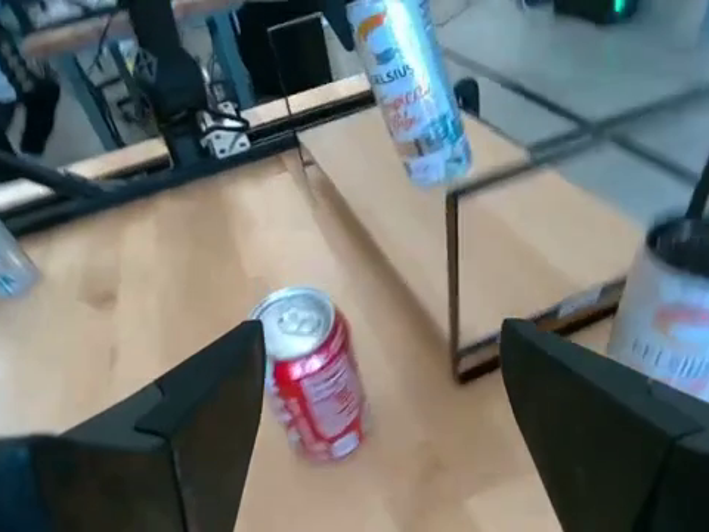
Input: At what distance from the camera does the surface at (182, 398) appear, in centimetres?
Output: Maybe 6.9 centimetres.
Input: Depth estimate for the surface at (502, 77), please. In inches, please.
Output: Looks like 110.7 inches.
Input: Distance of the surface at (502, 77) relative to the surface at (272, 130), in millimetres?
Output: They're about 2460 millimetres apart.
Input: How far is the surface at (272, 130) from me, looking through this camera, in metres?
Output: It's about 0.737 metres away.
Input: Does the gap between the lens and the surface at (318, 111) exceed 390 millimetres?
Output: Yes
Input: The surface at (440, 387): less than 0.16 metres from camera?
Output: No
